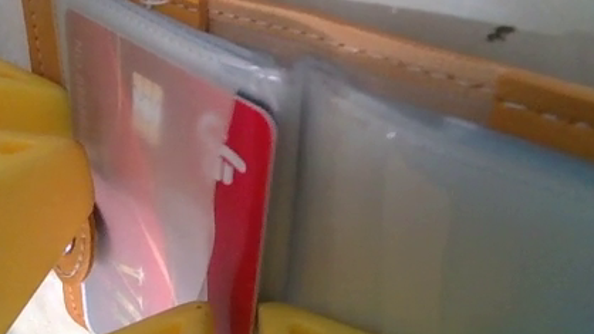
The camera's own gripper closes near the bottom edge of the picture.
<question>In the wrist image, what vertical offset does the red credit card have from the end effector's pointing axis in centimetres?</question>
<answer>Moving 3 cm up aligns it.</answer>
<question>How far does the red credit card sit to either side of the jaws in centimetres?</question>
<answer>Should be 1 cm left.</answer>
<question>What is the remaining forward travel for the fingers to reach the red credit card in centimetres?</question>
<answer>Something like 1 cm.</answer>
